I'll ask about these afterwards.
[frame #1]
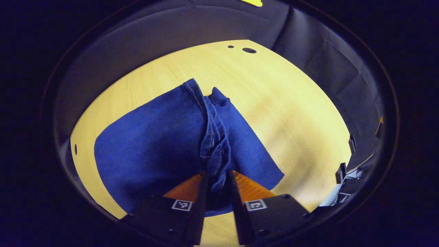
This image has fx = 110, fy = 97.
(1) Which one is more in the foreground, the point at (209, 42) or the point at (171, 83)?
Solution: point at (171, 83)
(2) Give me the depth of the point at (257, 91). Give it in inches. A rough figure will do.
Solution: 8
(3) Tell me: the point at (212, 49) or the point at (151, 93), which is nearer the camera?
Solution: point at (151, 93)
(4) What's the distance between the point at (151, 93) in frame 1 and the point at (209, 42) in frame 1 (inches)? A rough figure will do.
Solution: 12
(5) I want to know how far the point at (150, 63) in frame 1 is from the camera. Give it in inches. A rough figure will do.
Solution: 9
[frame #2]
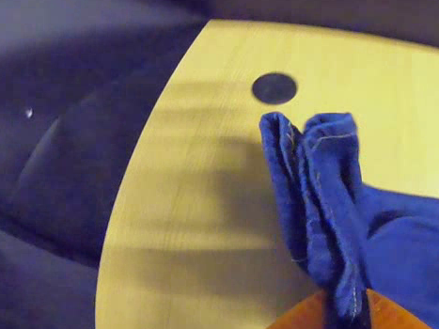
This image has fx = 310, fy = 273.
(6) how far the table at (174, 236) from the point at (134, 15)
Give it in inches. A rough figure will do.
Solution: 15
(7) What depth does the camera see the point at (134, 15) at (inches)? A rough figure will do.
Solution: 17
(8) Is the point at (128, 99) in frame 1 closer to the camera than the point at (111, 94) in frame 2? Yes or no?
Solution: Yes.
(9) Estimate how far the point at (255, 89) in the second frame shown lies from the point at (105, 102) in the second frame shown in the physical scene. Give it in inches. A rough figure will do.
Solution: 12
